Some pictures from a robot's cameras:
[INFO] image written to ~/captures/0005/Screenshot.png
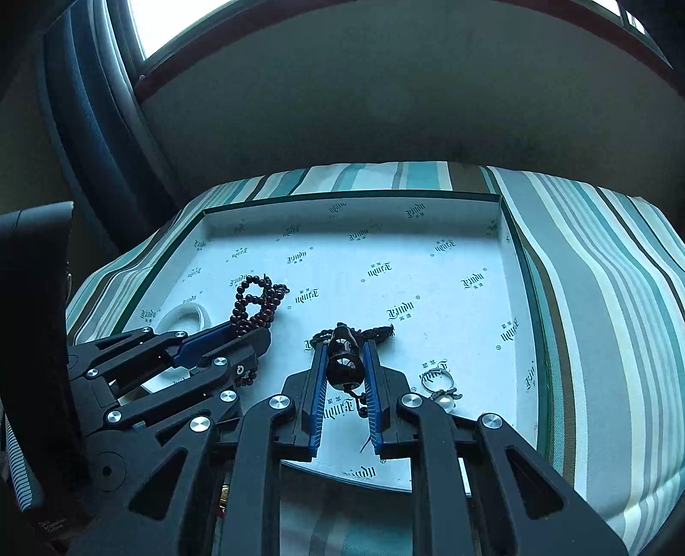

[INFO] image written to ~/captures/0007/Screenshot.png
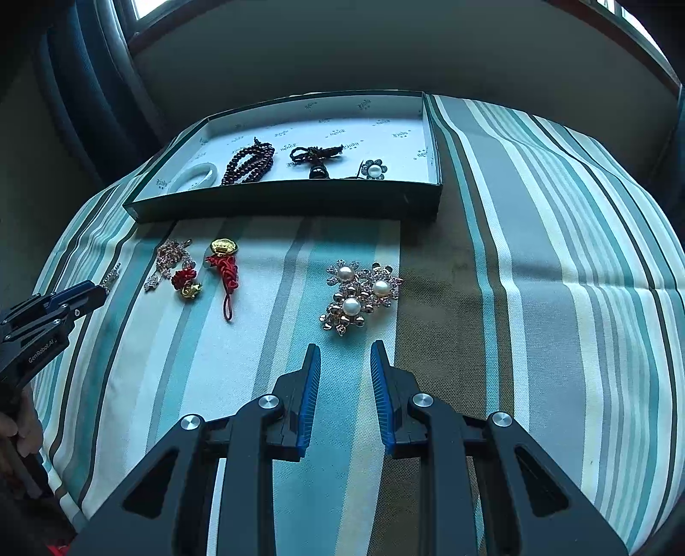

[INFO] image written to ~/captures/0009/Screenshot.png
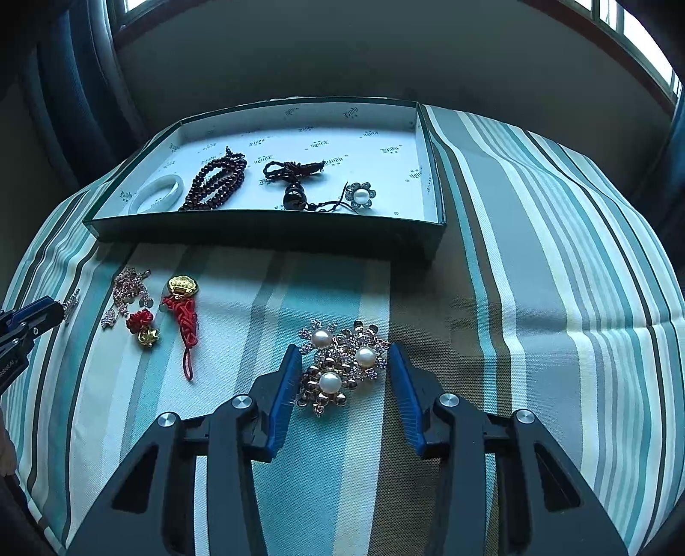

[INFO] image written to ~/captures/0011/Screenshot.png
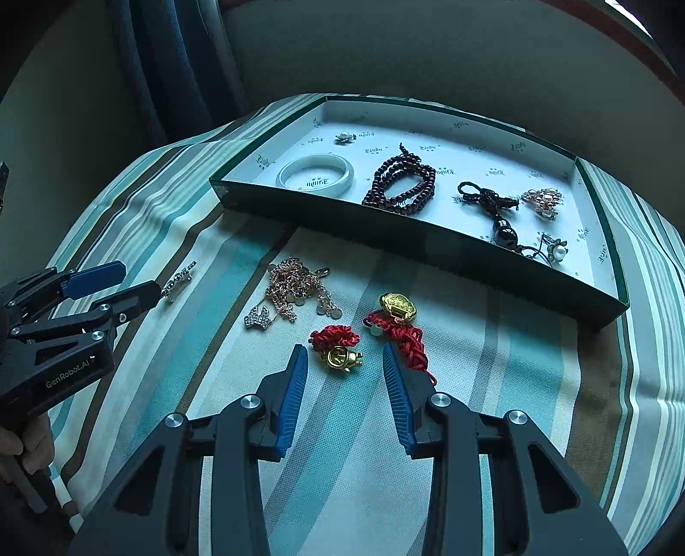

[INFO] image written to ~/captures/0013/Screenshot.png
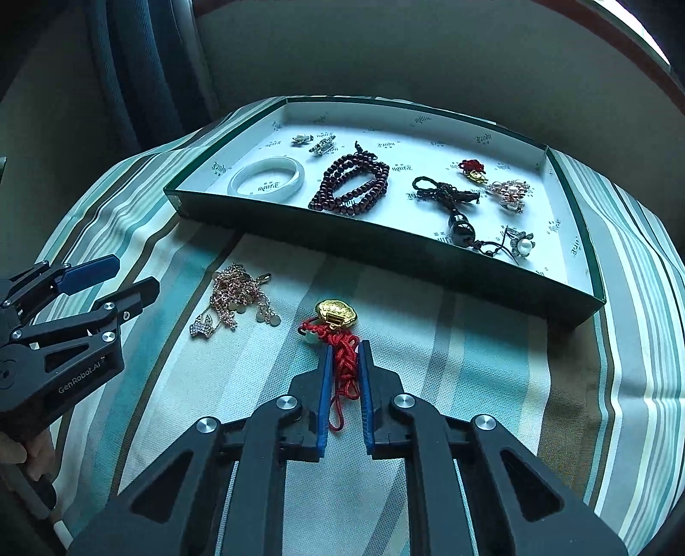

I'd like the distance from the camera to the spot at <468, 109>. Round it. approximately 0.50 m
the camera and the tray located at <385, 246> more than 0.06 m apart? yes
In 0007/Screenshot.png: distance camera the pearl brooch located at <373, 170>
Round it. approximately 0.20 m
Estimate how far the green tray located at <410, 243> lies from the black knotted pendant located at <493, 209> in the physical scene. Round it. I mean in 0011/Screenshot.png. approximately 0.09 m
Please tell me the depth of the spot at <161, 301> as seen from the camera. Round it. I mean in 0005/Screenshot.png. approximately 0.23 m
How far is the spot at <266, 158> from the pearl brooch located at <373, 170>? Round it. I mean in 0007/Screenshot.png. approximately 0.12 m
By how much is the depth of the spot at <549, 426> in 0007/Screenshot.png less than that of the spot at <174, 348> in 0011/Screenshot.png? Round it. 0.05 m
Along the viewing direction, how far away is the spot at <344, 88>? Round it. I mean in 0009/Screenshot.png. approximately 0.54 m
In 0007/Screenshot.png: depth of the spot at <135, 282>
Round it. approximately 0.19 m
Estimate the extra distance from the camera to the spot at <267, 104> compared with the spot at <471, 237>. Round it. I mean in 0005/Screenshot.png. approximately 0.31 m
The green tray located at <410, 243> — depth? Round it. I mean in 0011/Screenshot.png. approximately 0.15 m
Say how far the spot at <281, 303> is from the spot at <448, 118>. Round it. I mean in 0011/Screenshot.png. approximately 0.27 m
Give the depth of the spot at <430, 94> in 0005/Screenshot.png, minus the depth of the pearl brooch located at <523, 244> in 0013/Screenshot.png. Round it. 0.29 m
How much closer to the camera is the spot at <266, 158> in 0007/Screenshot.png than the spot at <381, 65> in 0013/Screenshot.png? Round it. 0.24 m
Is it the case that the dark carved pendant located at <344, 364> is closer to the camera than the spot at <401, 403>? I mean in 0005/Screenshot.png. no
